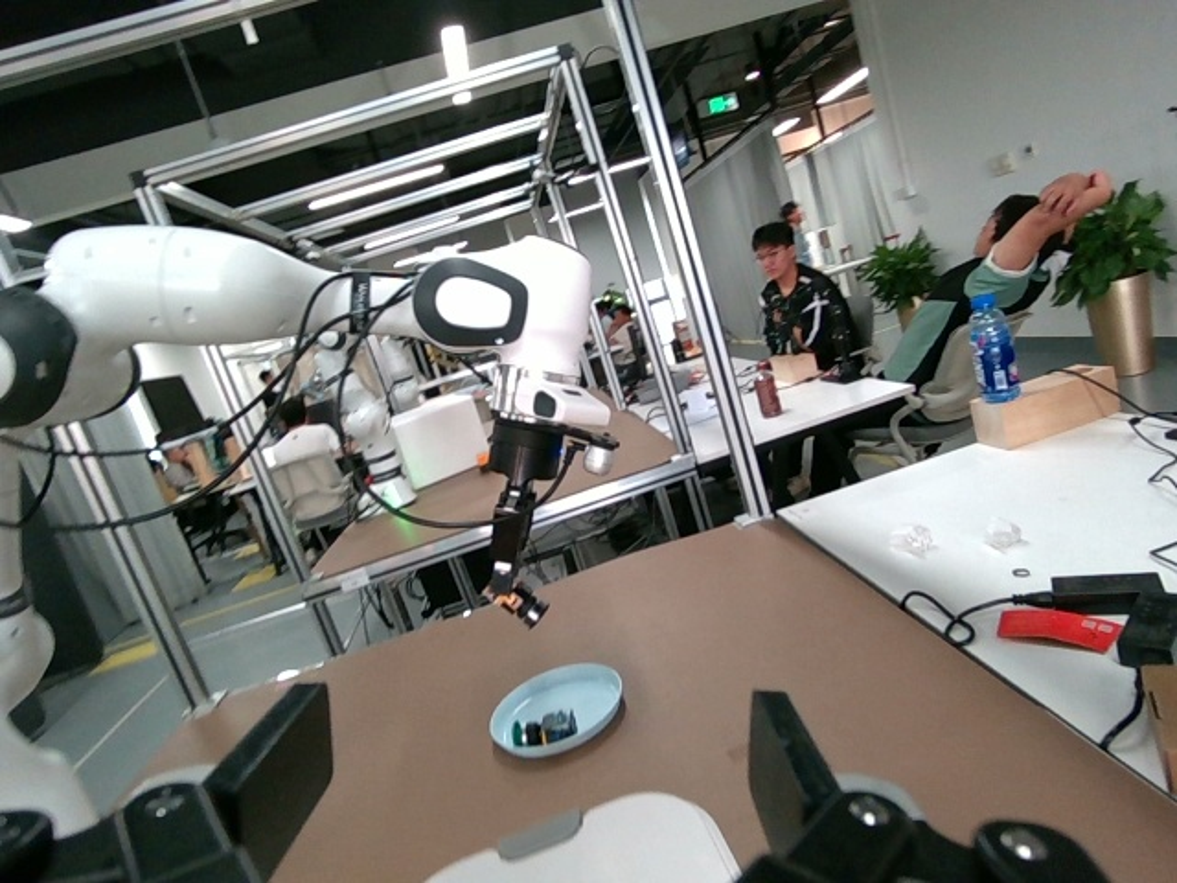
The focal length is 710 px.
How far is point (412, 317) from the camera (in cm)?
64.4
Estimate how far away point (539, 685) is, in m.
1.014
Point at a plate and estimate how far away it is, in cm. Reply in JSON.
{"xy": [585, 688], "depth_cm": 98.4}
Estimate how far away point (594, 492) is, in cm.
206.9
